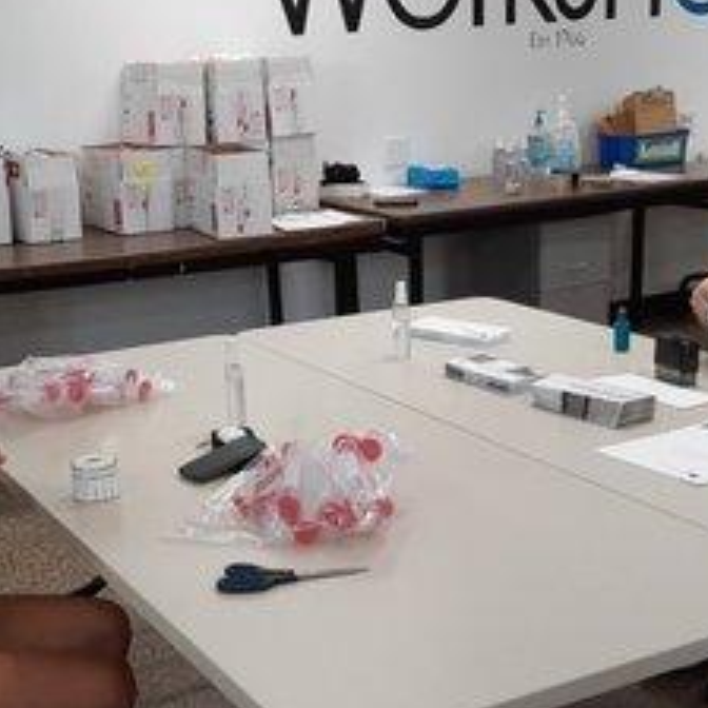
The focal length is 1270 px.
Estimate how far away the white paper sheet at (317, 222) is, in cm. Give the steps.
Edge pixels: (273, 227), (363, 217)
Real size: about 30.5 cm
Size in pixels = sqrt((363 - 273)^2 + (227 - 217)^2) = 91 px
Depth = focal length * real size / size in pixels = 1270 * 30.5 / 91 = 425.7 cm
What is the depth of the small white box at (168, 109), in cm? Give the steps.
Edge pixels: (118, 103), (206, 103)
Real size: about 29.9 cm
Size in pixels = 206 - 118 = 88 px
Depth = focal length * real size / size in pixels = 1270 * 29.9 / 88 = 431.5 cm
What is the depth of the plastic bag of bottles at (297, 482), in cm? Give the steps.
Edge pixels: (196, 518), (396, 483)
Real size: about 26.7 cm
Size in pixels = sqrt((396 - 196)^2 + (518 - 483)^2) = 203 px
Depth = focal length * real size / size in pixels = 1270 * 26.7 / 203 = 167.0 cm
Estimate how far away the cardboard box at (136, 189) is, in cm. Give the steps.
Edge pixels: (80, 186), (179, 186)
Real size: about 32.2 cm
Size in pixels = 179 - 80 = 99 px
Depth = focal length * real size / size in pixels = 1270 * 32.2 / 99 = 413.1 cm
